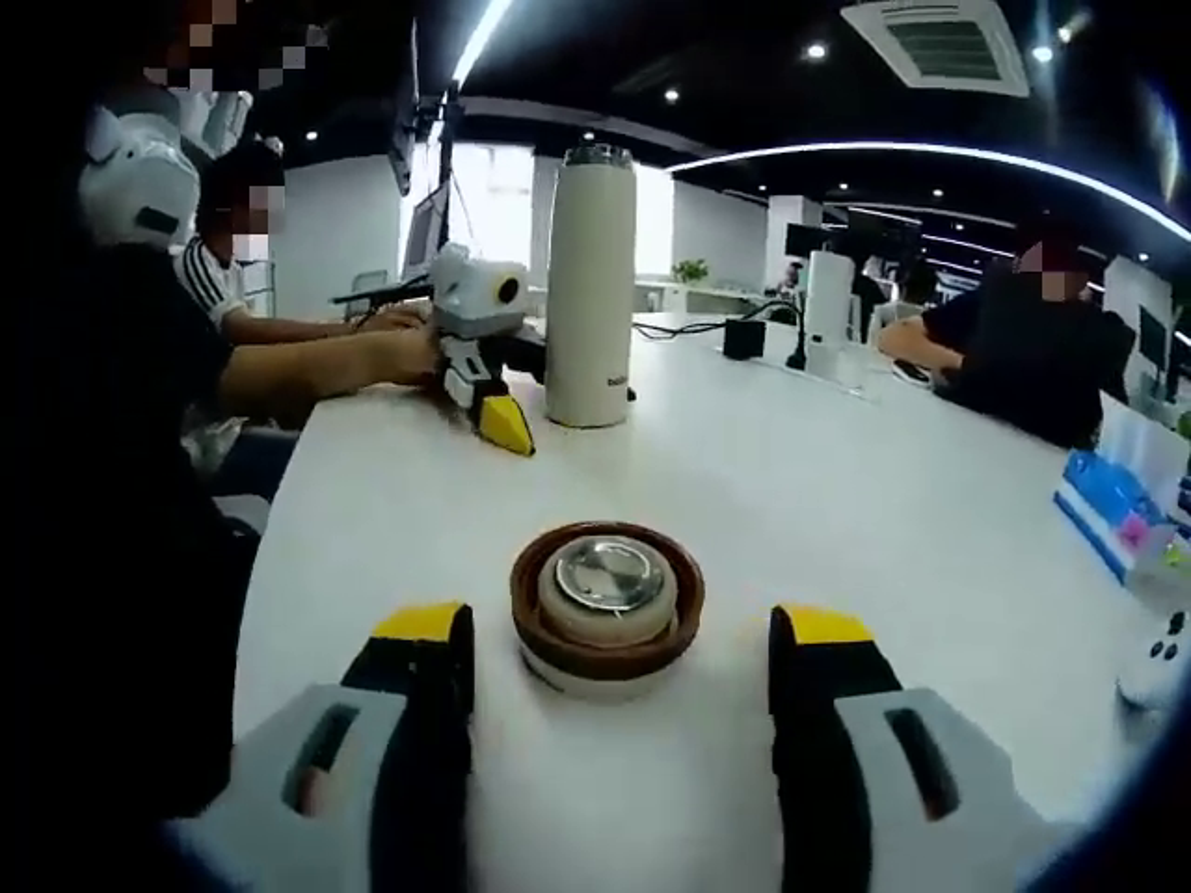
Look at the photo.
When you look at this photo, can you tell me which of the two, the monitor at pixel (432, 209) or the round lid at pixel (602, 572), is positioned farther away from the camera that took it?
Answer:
the monitor
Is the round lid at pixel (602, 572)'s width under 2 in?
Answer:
yep
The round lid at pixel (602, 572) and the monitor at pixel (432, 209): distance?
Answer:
~39.9 in
